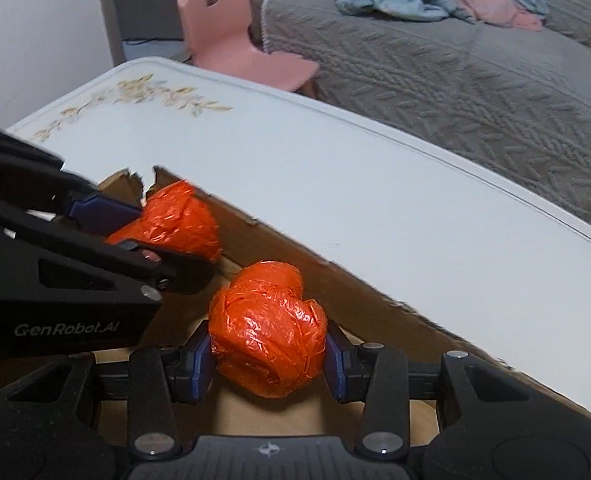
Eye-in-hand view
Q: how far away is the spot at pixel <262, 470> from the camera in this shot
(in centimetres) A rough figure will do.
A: That's 5 centimetres.
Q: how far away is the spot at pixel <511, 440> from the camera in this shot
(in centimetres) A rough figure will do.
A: That's 5 centimetres.
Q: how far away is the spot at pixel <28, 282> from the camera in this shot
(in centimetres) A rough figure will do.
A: That's 7 centimetres.
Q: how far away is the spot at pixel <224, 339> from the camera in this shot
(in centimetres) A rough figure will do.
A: That's 11 centimetres.
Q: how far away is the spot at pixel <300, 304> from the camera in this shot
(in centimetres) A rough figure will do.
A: That's 13 centimetres.
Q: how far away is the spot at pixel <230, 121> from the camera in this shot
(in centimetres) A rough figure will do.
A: That's 34 centimetres.
